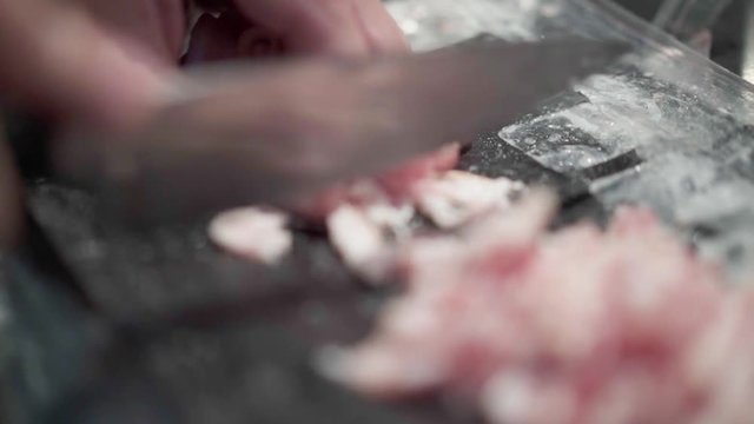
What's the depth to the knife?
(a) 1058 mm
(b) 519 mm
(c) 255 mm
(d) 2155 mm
(b)
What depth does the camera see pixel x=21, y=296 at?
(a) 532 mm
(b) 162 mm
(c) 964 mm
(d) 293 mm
(a)
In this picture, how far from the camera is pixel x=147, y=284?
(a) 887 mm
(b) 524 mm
(b)
